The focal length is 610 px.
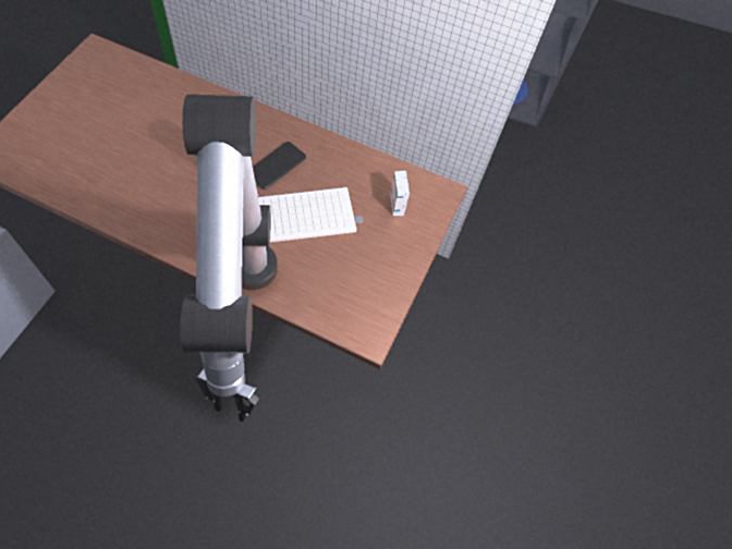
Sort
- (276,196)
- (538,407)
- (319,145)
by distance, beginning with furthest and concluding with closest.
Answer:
(538,407), (319,145), (276,196)

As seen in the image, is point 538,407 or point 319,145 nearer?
point 319,145

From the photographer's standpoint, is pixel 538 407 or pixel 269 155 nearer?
pixel 269 155

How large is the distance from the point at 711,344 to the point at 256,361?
5.854ft

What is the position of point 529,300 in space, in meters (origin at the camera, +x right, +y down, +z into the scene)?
(0.660, 0.103, 2.495)

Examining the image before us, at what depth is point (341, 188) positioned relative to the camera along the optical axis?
5.093 feet

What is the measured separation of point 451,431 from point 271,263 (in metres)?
1.126

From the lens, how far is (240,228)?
0.900m

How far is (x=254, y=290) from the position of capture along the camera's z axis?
1.408m

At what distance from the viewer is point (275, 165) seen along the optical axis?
1.578 meters

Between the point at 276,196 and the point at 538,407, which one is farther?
the point at 538,407

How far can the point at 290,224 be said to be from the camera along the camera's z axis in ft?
4.878

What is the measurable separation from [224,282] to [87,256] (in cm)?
178.7

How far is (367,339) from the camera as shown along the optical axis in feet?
4.511

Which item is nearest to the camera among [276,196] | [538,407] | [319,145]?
[276,196]

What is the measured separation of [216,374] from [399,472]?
1.328 meters

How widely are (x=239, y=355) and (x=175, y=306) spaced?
1493 mm

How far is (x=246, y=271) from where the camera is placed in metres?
1.379

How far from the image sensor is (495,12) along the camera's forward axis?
1.568 m

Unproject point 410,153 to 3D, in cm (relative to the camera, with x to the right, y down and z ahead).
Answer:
(15.2, -42.5, 213.0)

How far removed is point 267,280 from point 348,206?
0.965 ft

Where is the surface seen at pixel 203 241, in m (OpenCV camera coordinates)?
(-0.240, -0.049, 0.878)

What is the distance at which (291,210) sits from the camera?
1503mm
